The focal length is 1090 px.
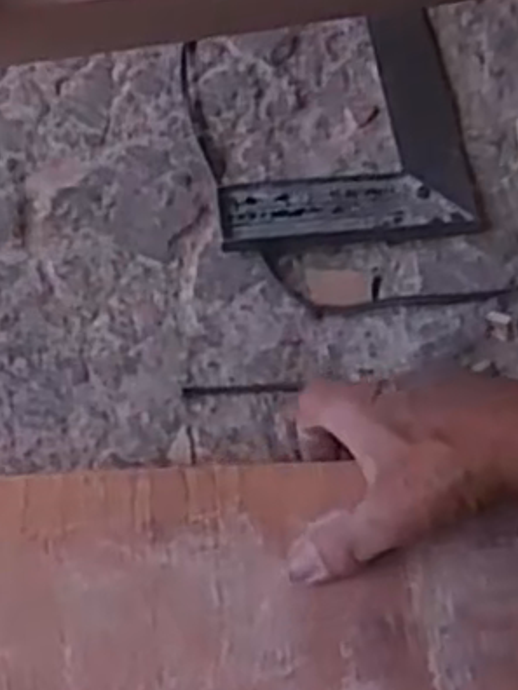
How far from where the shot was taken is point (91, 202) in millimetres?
659

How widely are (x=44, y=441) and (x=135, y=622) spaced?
137 mm

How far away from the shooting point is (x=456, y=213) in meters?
0.653

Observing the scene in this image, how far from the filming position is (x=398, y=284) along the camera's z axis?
645 mm

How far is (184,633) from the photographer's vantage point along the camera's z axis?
19.50 inches

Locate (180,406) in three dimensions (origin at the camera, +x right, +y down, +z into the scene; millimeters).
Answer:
(-43, 34, 605)

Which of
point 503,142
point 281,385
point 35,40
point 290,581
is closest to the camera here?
point 35,40

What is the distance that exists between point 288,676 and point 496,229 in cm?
30.6

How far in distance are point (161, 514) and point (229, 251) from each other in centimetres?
18.8

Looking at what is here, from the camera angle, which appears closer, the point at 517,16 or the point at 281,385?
the point at 281,385

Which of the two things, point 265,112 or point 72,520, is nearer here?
point 72,520

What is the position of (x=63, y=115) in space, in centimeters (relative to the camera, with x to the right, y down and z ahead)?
(-12.4, -14.5, 68.5)

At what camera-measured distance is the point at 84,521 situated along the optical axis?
51.3cm

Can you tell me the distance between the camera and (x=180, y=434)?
60.0 centimetres

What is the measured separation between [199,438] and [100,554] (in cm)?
11.2

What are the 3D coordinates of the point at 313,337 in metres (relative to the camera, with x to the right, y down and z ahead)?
(0.031, -0.005, 0.630)

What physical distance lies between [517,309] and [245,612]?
253mm

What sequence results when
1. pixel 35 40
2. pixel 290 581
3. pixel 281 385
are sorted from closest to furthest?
1. pixel 35 40
2. pixel 290 581
3. pixel 281 385

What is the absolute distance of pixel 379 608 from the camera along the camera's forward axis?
1.652ft

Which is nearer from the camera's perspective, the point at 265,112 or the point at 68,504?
the point at 68,504

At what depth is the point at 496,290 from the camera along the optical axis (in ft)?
2.121

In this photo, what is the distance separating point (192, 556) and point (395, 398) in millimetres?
120

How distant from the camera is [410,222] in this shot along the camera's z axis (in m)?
0.649
